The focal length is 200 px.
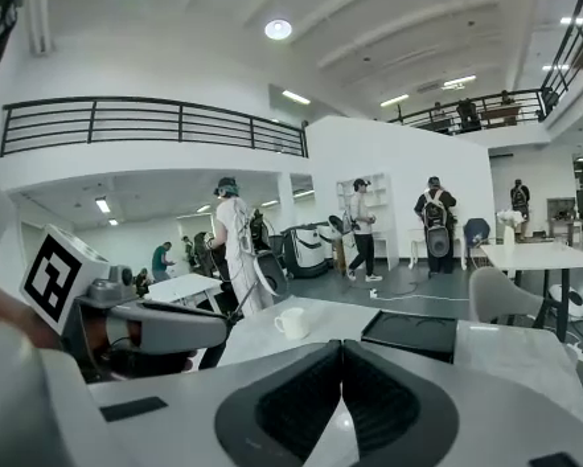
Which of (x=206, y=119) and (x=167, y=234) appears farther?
(x=167, y=234)

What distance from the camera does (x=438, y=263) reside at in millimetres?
2551

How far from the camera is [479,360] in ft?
0.977

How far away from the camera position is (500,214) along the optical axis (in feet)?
2.622

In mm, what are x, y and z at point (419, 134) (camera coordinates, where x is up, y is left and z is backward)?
(1903, -2273, -2969)

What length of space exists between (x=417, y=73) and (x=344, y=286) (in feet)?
25.123

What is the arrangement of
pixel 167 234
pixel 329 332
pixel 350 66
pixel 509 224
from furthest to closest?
pixel 167 234
pixel 350 66
pixel 509 224
pixel 329 332

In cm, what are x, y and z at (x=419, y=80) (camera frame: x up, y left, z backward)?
(585.9, -436.2, -531.9)

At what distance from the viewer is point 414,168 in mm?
3145

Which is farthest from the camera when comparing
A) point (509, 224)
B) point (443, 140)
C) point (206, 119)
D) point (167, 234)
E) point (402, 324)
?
point (167, 234)

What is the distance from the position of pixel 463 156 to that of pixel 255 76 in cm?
510.7

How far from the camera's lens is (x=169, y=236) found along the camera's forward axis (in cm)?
719.8

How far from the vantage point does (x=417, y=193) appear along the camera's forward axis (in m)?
3.183

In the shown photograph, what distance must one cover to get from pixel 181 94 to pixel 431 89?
7.913m

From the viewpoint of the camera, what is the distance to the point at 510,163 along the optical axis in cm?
299.4

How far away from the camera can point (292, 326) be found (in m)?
0.669

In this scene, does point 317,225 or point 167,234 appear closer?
point 317,225

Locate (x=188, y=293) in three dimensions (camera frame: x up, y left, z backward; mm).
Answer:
(-476, 866, -1599)

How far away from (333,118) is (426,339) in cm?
490.3

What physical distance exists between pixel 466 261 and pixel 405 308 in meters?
1.712

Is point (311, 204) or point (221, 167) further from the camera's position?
point (311, 204)

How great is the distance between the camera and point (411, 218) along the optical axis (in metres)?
3.326

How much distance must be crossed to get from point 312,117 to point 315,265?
5.600m
